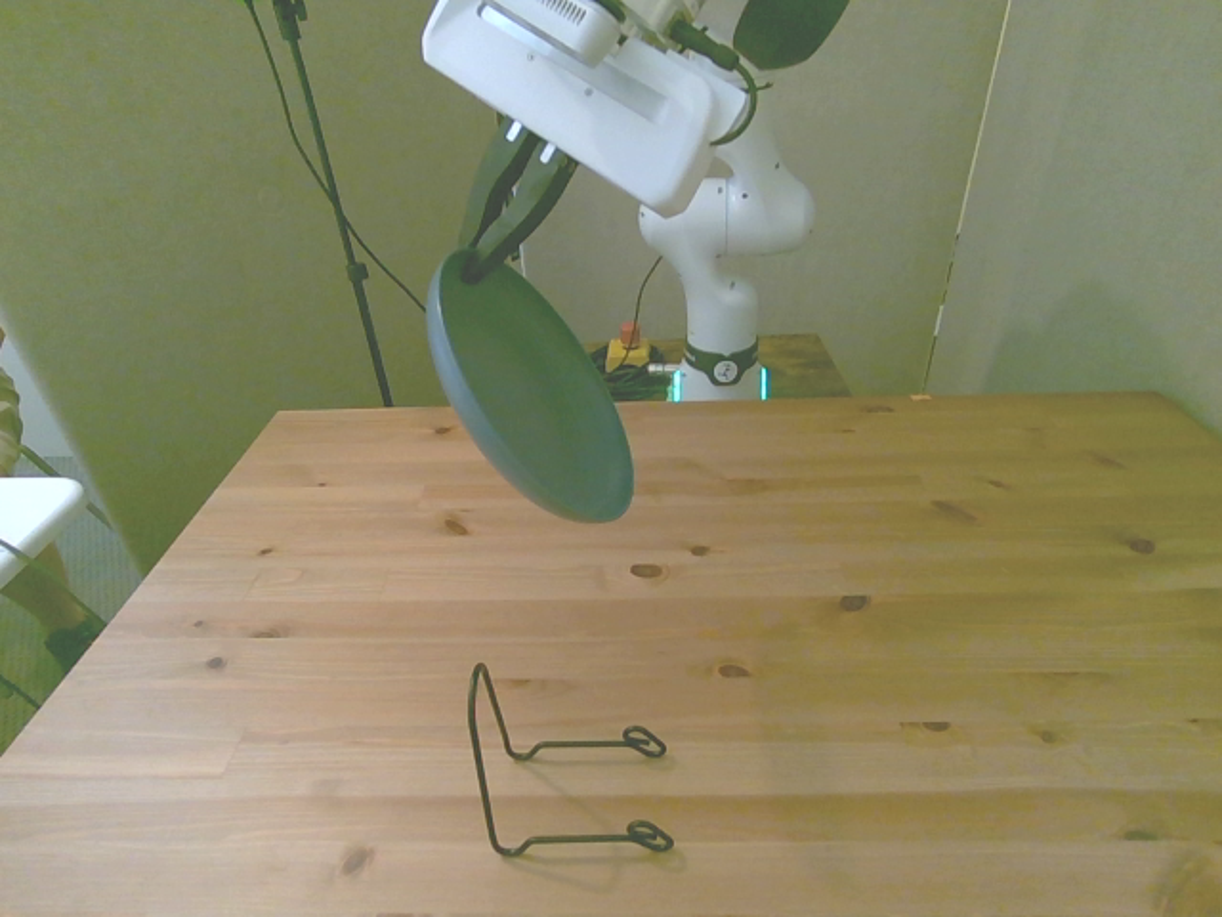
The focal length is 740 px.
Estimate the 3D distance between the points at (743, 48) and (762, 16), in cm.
3.0
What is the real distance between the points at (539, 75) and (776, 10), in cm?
16.6
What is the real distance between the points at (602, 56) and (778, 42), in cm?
14.2
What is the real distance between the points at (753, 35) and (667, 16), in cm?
11.1
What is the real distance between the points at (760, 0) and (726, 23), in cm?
2.9
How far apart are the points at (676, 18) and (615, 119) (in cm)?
6.5
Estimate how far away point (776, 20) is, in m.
0.483
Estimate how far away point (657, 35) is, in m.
0.419
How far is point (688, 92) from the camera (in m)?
0.410
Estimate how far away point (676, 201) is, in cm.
43.1
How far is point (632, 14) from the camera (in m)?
0.406
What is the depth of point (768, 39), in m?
0.494
